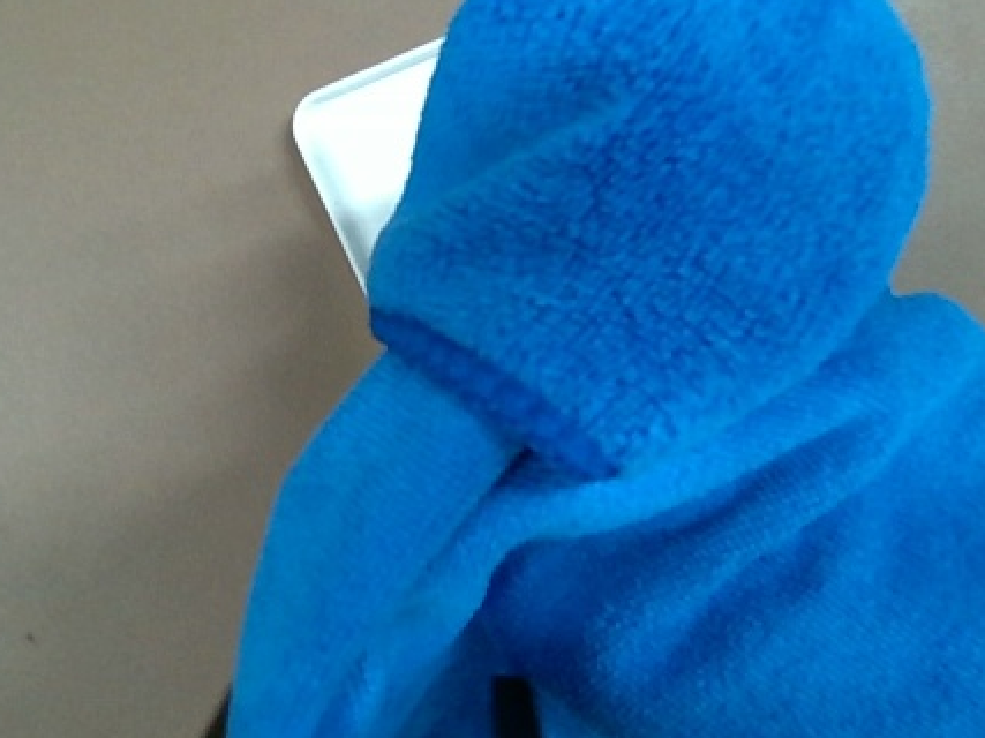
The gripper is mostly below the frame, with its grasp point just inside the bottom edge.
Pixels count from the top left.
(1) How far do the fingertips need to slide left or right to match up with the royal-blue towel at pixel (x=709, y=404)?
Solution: 4.3 cm right or so.
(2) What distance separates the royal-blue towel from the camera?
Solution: Around 10.7 cm.
